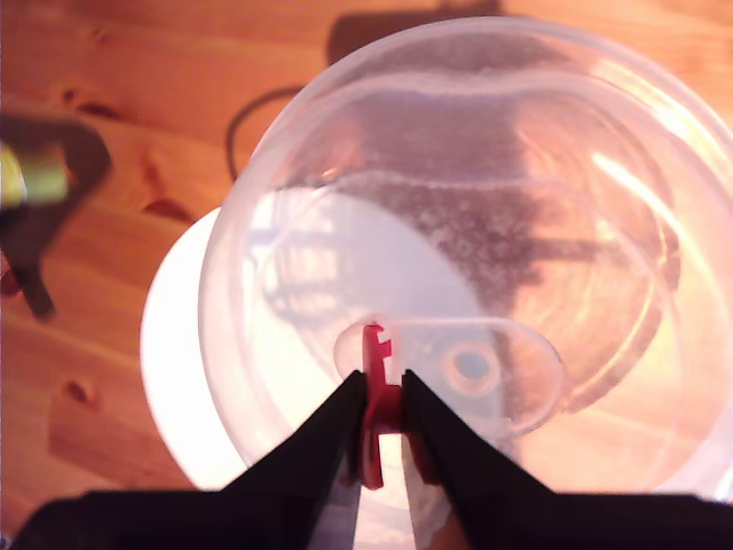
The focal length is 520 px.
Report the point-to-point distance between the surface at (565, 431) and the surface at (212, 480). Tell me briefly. 20.0 cm or so.
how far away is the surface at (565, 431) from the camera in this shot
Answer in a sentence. It's roughly 25.4 cm from the lens.
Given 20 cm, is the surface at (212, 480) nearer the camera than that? Nope
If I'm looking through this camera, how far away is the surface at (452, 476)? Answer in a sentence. The camera is 8.2 cm from the surface at (452, 476).
